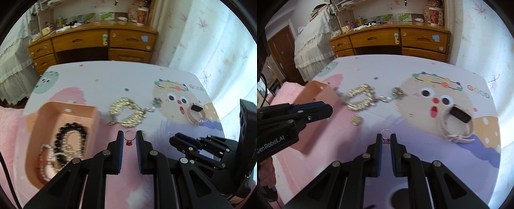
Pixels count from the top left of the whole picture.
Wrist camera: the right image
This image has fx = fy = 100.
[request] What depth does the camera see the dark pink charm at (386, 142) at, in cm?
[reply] 12.9 cm.
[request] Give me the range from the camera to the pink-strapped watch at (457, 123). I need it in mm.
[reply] 138 mm.
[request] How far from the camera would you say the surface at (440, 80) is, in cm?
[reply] 20.3 cm.
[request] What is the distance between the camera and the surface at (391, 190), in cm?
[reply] 10.2 cm.
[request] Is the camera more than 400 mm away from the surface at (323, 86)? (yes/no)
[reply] No.
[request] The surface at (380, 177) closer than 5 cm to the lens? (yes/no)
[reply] No.
